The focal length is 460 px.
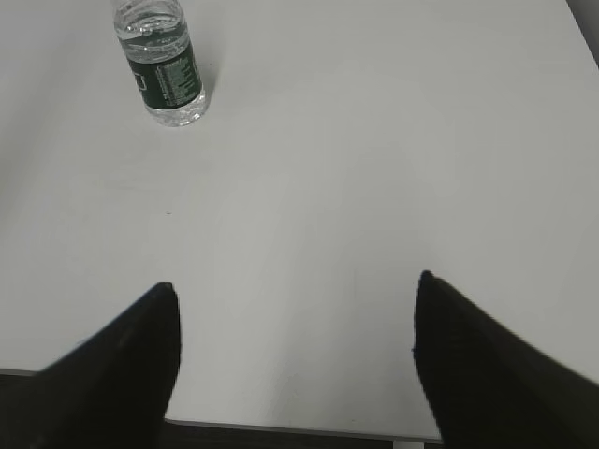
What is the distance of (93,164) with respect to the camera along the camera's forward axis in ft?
1.446

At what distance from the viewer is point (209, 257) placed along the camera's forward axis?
1.245ft

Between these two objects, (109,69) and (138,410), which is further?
(109,69)

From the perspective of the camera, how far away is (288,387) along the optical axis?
0.319 meters

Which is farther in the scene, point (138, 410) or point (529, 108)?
point (529, 108)

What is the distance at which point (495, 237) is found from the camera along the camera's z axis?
38.7cm

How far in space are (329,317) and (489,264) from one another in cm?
13.8

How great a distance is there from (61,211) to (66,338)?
0.397 ft

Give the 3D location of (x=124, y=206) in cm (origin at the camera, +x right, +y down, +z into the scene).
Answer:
(-15.8, -0.1, 41.1)

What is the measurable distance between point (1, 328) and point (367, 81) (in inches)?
16.04

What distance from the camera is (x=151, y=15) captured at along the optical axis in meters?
0.387

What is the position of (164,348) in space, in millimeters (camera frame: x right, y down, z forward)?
(-32, 33, 107)

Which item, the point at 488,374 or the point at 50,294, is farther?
the point at 50,294

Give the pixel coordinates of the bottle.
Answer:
(162, 65)

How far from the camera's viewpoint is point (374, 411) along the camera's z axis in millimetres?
309

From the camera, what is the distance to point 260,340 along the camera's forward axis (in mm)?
338

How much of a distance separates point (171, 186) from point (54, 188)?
106 mm

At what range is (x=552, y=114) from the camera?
471mm
